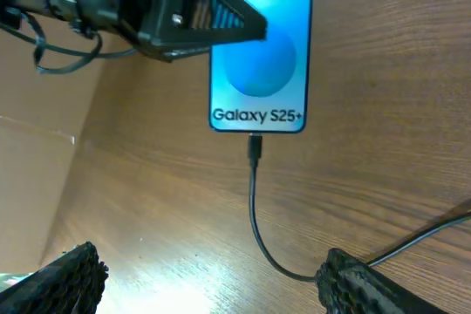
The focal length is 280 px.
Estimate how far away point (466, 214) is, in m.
0.200
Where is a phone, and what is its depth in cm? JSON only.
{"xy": [260, 68], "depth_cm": 21.2}
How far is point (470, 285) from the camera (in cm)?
19.0
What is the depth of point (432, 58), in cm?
24.1
